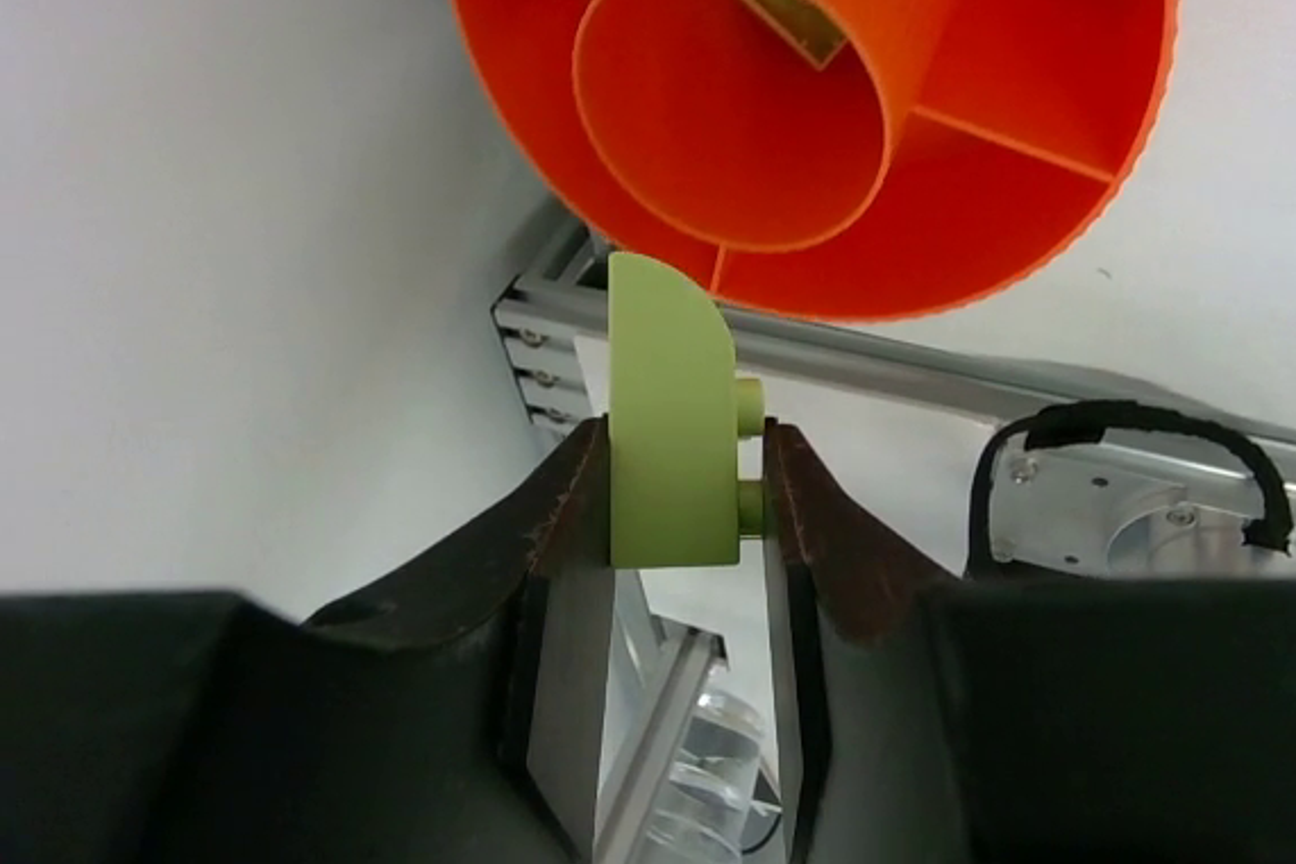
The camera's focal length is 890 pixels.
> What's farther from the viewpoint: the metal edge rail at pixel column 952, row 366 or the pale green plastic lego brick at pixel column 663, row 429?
the metal edge rail
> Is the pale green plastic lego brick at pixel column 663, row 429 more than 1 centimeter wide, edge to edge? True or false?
true
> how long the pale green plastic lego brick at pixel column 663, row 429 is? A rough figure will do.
4 centimeters
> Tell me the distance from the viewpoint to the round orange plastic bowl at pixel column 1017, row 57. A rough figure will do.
19 centimeters
